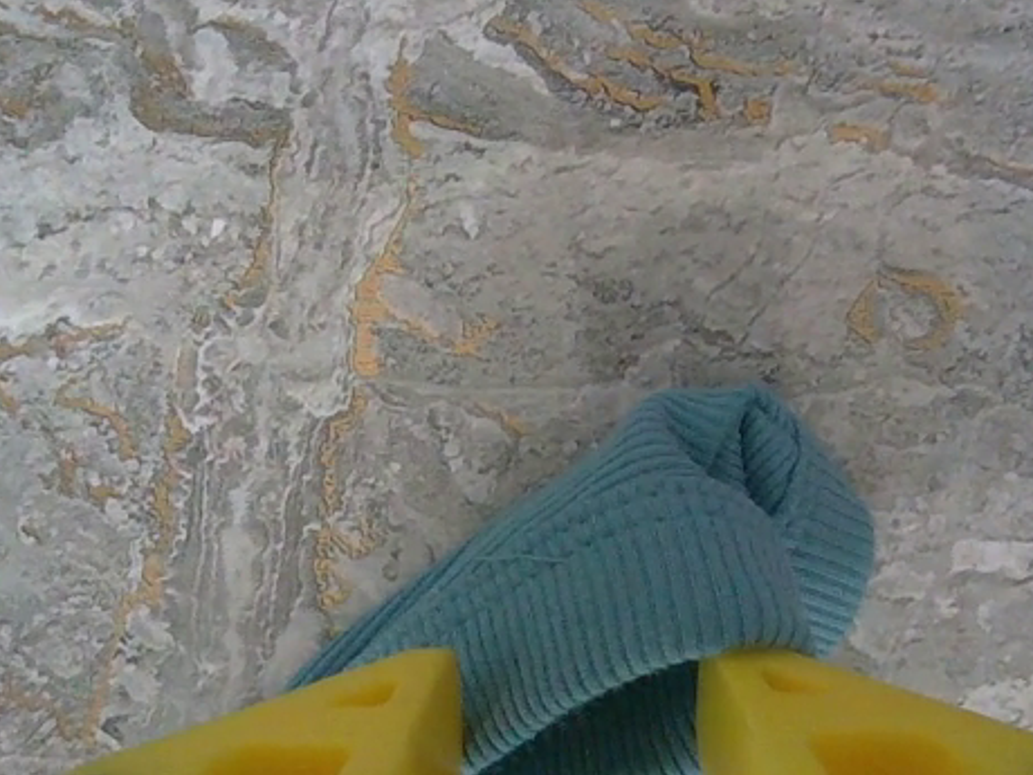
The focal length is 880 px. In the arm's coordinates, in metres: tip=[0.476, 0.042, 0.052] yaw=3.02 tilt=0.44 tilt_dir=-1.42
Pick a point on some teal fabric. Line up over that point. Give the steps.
Teal fabric: pixel (706, 533)
Going straight down, the gripper lands at: (581, 685)
Gap right in the image ~ 0.014 m
Gap up in the image ~ 0.016 m
Image right, in the arm's axes = (cos(yaw), sin(yaw)) = (cos(3.02), sin(3.02)) = (-0.993, 0.121)
Image up, in the arm's axes = (-sin(yaw), cos(yaw)) = (-0.121, -0.993)
Move = gap right * image right + gap up * image up = 0.014 * (-0.993, 0.121) + 0.016 * (-0.121, -0.993) = (-0.016, -0.014) m
Target = tip + move = (0.476, 0.042) + (-0.016, -0.014) = (0.460, 0.028) m
Length of the move = sqrt((-0.016)**2 + (-0.014)**2) = 0.021 m
Already lined up (within 0.02 m)? 0.021 >= 0.02, so no
